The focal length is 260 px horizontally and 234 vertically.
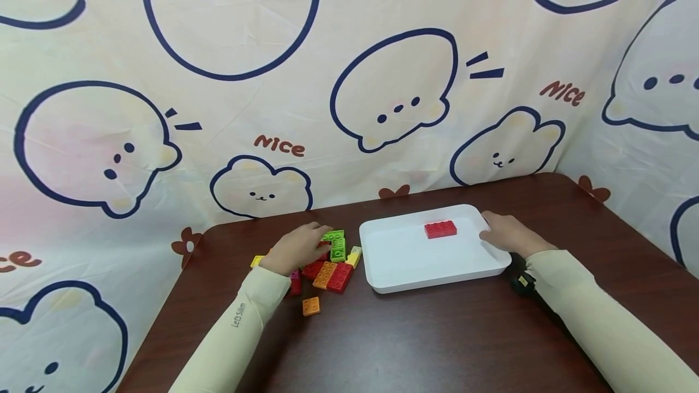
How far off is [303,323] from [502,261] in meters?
0.399

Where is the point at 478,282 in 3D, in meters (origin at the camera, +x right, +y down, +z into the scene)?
(0.234, 0.180, 0.496)

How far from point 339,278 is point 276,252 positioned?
147 millimetres

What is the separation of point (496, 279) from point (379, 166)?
365 mm

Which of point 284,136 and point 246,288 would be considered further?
point 284,136

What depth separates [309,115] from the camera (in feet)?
1.693

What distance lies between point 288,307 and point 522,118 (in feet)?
2.168

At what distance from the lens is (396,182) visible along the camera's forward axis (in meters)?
0.697

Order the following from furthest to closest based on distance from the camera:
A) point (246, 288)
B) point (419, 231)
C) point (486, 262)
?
point (419, 231), point (486, 262), point (246, 288)

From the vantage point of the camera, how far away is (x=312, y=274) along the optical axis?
548 mm

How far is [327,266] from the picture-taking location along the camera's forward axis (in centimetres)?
55.2

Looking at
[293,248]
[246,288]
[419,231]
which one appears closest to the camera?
[246,288]

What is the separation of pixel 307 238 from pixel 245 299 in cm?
14.7

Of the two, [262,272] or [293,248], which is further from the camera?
[293,248]

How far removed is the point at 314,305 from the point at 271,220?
1.101ft

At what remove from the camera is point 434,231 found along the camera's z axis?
580 mm

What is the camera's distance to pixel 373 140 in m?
0.583

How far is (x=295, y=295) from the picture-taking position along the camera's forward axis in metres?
0.526

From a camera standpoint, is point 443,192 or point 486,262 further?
point 443,192

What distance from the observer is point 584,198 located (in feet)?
1.985

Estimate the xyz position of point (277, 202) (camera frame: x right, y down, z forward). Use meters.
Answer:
(-0.208, 0.016, 0.694)

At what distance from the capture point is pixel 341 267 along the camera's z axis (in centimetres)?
54.2

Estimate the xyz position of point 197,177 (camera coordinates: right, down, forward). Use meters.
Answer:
(-0.380, -0.052, 0.625)
